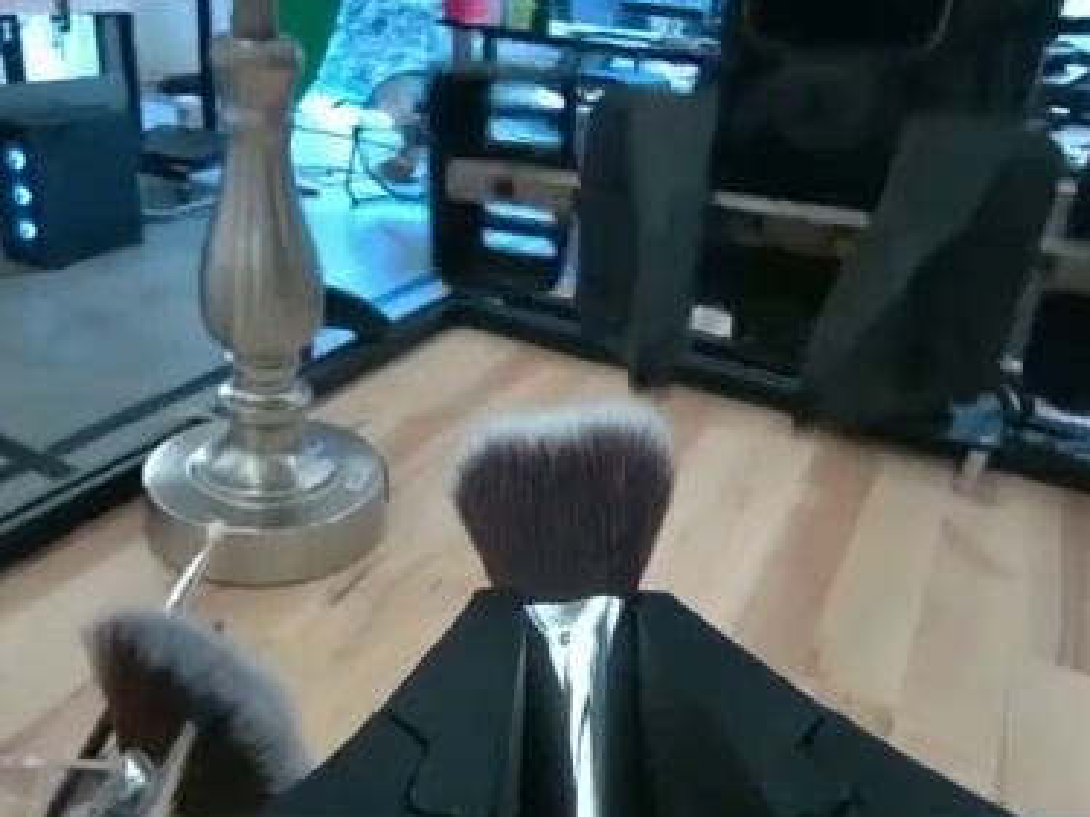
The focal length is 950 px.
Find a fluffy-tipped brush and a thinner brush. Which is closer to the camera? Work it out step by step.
Fluffy-tipped brush: at (175, 675), depth ≈ 21.7 cm
Thinner brush: at (568, 469), depth ≈ 10.9 cm
Depths: 10.9 < 21.7
Closer: thinner brush
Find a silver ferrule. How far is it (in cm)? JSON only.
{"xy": [582, 713], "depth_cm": 9.4}
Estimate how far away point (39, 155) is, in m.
3.35
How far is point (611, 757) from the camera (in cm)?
9.2
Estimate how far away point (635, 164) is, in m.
0.20
